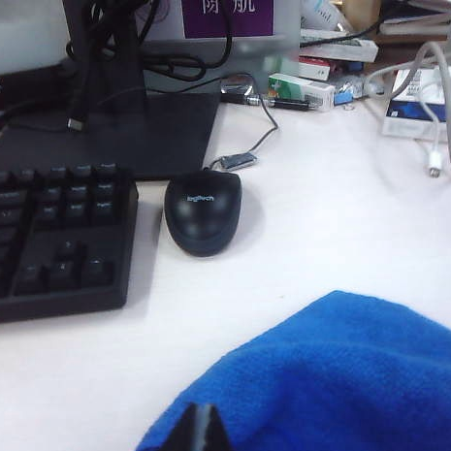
<question>how far forward must the claw go to be level with the black mouse
A: 227 millimeters B: 317 millimeters</question>
<answer>A</answer>
<question>how far forward must the claw go to be level with the rag
A: 53 millimeters B: 38 millimeters C: 27 millimeters D: 75 millimeters</question>
<answer>A</answer>
<question>how far forward must the claw go to be level with the black keyboard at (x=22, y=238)
A: 94 millimeters B: 427 millimeters C: 200 millimeters D: 911 millimeters</question>
<answer>C</answer>
<question>Which way, and how far, should the hand shift sideways to be centered on the black keyboard?
A: left: 146 millimeters B: right: 146 millimeters</question>
<answer>A</answer>
<question>Is the rag found on the right side of the jaws from the camera's view?
A: No B: Yes</question>
<answer>B</answer>
